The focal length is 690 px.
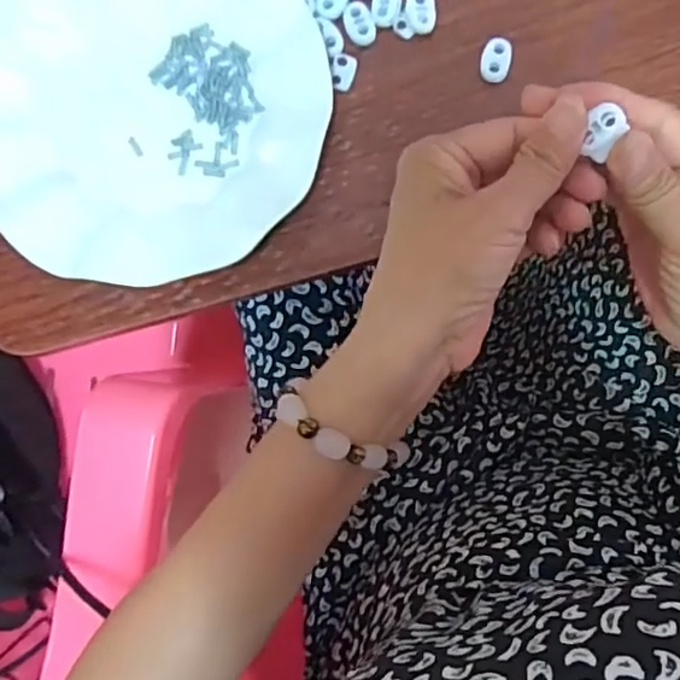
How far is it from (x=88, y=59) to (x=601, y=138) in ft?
0.907

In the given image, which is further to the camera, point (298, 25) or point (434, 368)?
point (298, 25)

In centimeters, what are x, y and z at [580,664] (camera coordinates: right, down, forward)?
(7.5, 10.1, 20.0)

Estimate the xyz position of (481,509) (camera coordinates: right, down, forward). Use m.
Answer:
(0.091, 0.106, 0.413)

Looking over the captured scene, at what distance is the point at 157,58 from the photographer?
0.394 m

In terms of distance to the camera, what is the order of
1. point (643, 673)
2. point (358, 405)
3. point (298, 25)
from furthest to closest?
point (298, 25)
point (358, 405)
point (643, 673)

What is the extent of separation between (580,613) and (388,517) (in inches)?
9.54

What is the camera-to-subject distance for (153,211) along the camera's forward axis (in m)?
0.384

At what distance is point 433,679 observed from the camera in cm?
22.1

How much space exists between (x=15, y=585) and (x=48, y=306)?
12.41 inches

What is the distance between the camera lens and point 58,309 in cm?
40.1

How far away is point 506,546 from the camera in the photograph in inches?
13.70

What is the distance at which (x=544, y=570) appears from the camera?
0.326 meters

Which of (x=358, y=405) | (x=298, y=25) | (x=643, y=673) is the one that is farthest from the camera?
(x=298, y=25)

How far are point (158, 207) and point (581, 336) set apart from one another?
0.307m

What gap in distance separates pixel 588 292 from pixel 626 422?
0.114m

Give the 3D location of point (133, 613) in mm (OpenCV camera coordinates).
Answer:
(-82, 115, 301)

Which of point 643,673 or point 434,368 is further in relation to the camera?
point 434,368

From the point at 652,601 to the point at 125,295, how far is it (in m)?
0.302

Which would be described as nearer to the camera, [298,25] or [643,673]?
[643,673]

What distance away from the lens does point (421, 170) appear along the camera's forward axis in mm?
281

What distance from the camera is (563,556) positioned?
1.086ft

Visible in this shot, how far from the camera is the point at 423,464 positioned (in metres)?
0.467
